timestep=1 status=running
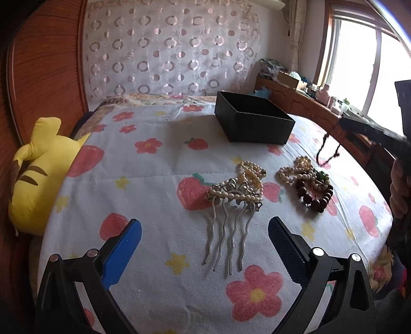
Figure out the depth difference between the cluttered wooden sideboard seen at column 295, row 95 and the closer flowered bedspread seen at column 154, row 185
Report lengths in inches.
47
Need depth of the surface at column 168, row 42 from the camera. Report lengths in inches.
54
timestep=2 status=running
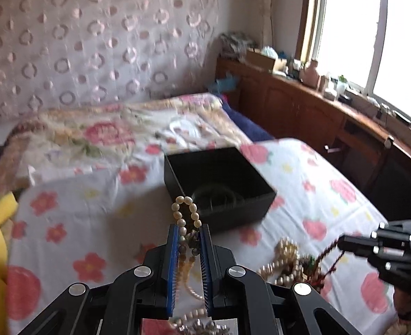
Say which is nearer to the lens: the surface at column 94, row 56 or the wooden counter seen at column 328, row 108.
wooden counter seen at column 328, row 108
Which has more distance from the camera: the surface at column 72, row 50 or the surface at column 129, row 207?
surface at column 72, row 50
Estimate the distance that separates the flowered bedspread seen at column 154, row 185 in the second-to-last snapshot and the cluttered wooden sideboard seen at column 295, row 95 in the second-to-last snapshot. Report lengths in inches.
72
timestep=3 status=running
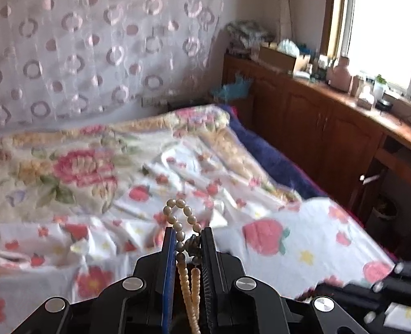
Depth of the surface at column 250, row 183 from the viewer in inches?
34
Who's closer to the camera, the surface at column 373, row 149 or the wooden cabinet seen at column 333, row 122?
surface at column 373, row 149
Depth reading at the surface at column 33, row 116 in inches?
62
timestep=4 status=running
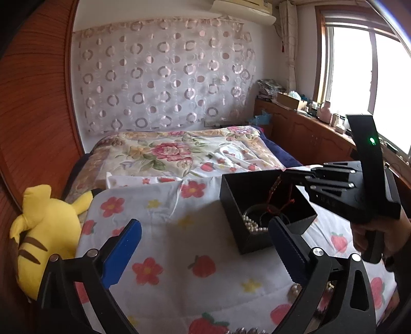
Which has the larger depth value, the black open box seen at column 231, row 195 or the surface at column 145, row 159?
surface at column 145, row 159
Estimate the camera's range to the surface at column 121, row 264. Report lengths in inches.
3
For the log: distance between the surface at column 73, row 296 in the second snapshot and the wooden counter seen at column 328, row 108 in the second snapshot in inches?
61
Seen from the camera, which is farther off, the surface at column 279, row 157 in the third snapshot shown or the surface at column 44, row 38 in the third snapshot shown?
surface at column 44, row 38 in the third snapshot shown
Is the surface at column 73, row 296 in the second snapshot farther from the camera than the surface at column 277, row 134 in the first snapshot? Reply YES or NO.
NO
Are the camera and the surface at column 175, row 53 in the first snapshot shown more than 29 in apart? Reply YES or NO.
YES
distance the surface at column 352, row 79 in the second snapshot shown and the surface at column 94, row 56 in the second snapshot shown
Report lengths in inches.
90
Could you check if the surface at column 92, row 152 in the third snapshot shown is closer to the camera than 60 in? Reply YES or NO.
YES
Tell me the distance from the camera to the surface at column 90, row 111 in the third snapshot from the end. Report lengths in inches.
46
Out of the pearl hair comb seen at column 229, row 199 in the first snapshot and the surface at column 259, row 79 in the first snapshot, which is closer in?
pearl hair comb seen at column 229, row 199 in the first snapshot
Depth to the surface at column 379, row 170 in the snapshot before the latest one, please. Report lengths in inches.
44
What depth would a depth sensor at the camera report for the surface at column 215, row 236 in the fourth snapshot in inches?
9
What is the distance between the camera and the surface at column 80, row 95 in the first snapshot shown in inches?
30
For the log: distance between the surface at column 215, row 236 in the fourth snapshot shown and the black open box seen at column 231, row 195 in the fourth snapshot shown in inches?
3
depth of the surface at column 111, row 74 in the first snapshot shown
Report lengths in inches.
56
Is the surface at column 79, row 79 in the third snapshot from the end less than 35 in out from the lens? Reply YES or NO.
NO
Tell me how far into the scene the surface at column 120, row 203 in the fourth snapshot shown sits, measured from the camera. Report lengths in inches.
11
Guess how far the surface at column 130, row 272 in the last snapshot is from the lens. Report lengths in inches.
7
